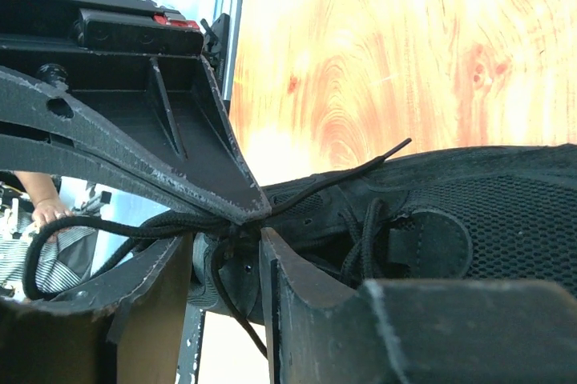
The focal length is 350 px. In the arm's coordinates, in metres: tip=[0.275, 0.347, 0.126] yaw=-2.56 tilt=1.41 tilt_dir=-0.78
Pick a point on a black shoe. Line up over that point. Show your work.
Black shoe: pixel (457, 214)
Where the gripper would land: (376, 265)
Offset right in the picture ≈ 0.075 m
Offset up in the picture ≈ -0.005 m (measured in the arm's xy plane; from this camera angle, the point appears above the landing spot)
Picture right, in the arm's axes = (cos(yaw), sin(yaw)) = (cos(-2.56), sin(-2.56)) = (-0.836, -0.549)
Picture up, in the arm's axes = (-sin(yaw), cos(yaw)) = (0.549, -0.836)
Move = offset right · picture right + offset up · picture up = 0.075 · (-0.836, -0.549) + (-0.005) · (0.549, -0.836) = (-0.065, -0.037) m
Goal = tip + move = (0.275, 0.347) + (-0.065, -0.037) = (0.210, 0.310) m
Length of the move = √((-0.065)² + (-0.037)²) = 0.075 m
Lined up before moving (within 0.02 m)? 0.075 ≥ 0.02, so no
